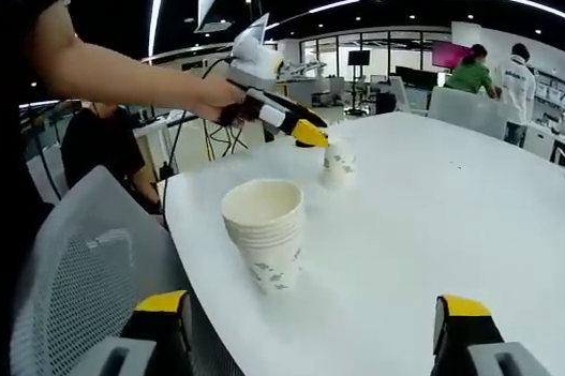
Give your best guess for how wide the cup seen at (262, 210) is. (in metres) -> 0.060 meters.
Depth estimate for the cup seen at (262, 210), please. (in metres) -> 0.224 meters.
